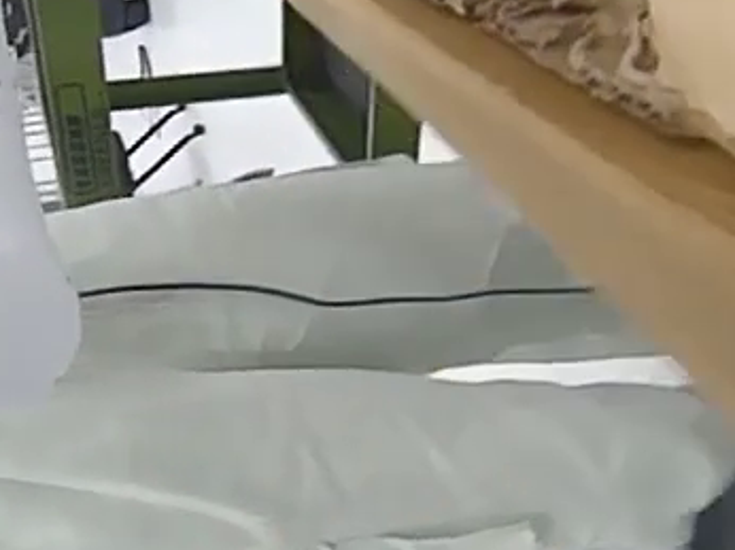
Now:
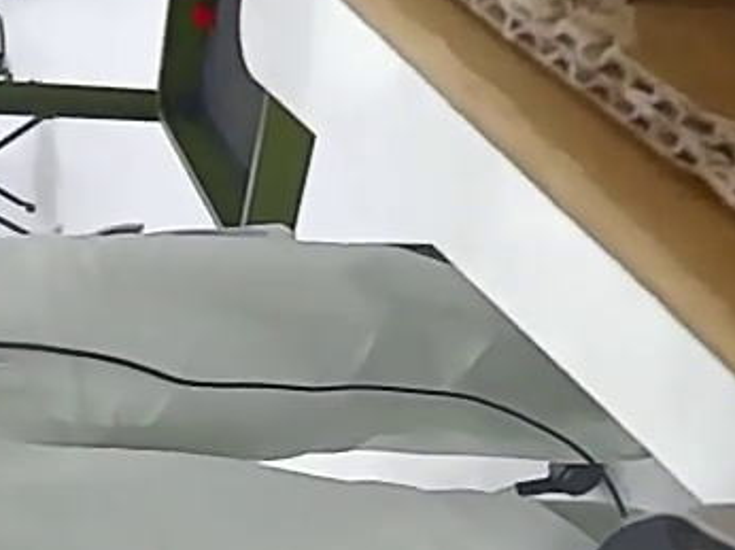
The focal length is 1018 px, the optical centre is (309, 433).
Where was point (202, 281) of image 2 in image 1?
[332, 210]
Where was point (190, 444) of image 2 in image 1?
[334, 362]
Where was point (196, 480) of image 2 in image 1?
[341, 390]
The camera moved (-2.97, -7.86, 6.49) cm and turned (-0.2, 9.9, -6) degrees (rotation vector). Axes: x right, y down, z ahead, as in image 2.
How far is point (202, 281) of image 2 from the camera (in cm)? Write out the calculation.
Same point in image 1: (332, 210)
Lens distortion: small
With the camera's turn undone = (332, 210) rotated by (0.2, -9.9, 6) degrees = (179, 199)
Shift in y = 199 − 281 = -82 px
Pixels from centre = 199 − 433 = -234 px
Depth = (focal length × move down − pixels from centre × move ahead) / shift = (1018 × (-7.86) − (-234) × 6.49) / (-82) = (-8001.48 − (-1518.66)) / (-82) = -6482.82 / (-82) = 79.1 cm
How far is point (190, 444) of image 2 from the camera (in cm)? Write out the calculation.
Same point in image 1: (334, 362)
Lens distortion: small
With the camera's turn undone = (334, 362) rotated by (0.2, -9.9, 6) degrees = (165, 351)
Shift in y = 351 − 444 = -93 px
Pixels from centre = 351 − 433 = -82 px
Depth = (focal length × move down − pixels from centre × move ahead) / shift = (1018 × (-7.86) − (-82) × 6.49) / (-93) = (-8001.48 − (-532.18)) / (-93) = -7469.3 / (-93) = 80.3 cm
